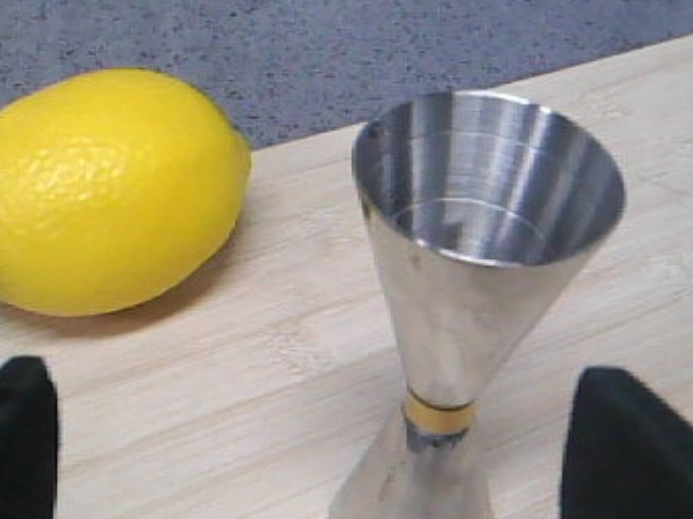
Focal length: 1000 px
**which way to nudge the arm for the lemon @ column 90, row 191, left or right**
left

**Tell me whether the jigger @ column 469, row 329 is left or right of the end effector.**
right

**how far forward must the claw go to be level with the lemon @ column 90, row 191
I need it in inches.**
5.6

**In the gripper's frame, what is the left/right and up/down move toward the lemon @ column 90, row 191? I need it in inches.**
left 2.2; down 1.2

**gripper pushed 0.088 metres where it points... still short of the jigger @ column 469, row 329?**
No.

